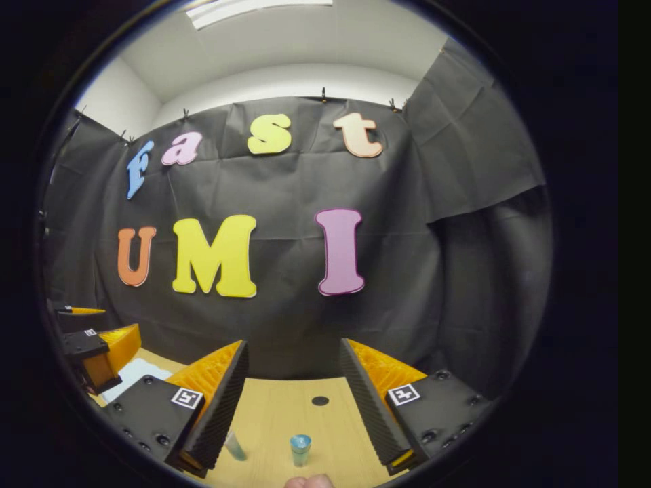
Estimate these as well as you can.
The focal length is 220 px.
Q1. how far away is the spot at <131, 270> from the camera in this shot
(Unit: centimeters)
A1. 64.9 centimeters from the camera.

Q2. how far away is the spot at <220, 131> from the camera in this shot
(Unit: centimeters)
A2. 77.6 centimeters from the camera.

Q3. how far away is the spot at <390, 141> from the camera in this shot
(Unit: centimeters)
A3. 84.2 centimeters from the camera.

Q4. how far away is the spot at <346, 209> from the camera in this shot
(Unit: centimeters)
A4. 71.4 centimeters from the camera.

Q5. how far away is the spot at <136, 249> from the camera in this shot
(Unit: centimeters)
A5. 66.6 centimeters from the camera.

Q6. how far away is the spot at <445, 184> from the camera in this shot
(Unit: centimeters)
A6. 77.2 centimeters from the camera.

